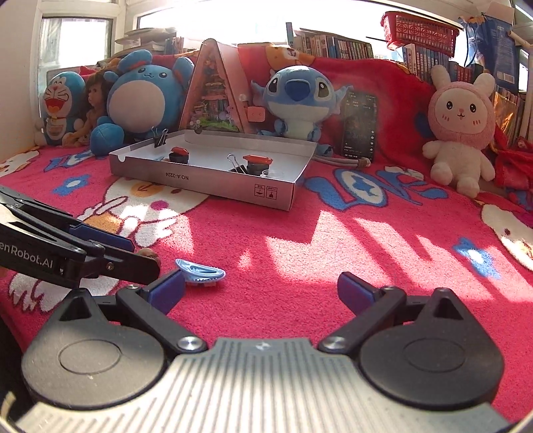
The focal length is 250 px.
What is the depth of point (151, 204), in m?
0.277
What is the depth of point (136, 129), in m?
0.507
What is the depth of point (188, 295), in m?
0.168
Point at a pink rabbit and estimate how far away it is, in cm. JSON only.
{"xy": [461, 123], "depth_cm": 35.7}
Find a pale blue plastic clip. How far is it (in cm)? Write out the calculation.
Pixel: (199, 271)
Endpoints: (196, 285), (201, 264)
Size in pixels = sqrt((201 - 196)**2 + (285 - 264)**2) = 22 px
Physical size ~ 1.6 cm
Depth = focal length * physical size / size in pixels = 250 * 1.6 / 22 = 18.2 cm
